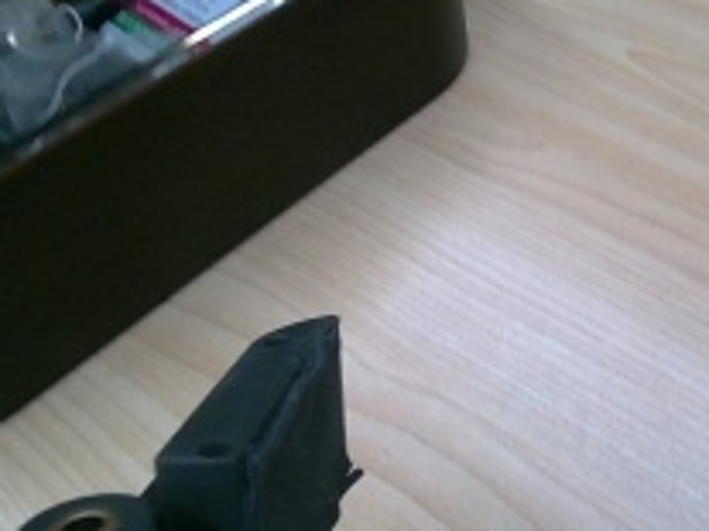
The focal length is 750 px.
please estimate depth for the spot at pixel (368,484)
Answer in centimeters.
approximately 18.8 cm
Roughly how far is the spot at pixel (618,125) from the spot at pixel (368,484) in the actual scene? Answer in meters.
approximately 0.150 m
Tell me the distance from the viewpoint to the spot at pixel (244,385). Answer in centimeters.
approximately 8.3 cm
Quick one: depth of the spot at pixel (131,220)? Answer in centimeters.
approximately 22.1 cm
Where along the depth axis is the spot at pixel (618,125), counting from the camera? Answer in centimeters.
approximately 25.0 cm
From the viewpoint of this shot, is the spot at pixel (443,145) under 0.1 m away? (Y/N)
N
